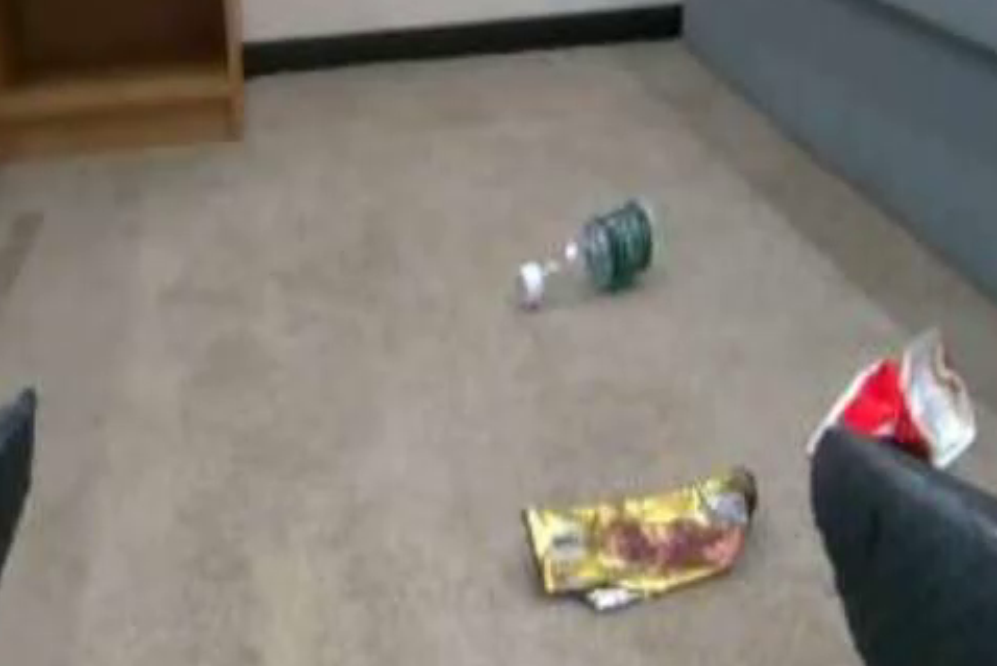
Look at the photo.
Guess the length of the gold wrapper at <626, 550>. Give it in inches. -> Approx. 7in
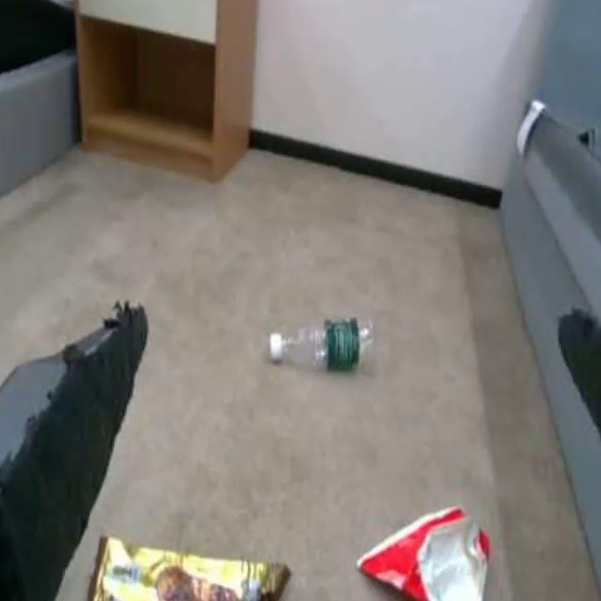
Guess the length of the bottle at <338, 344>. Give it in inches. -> Approx. 7in
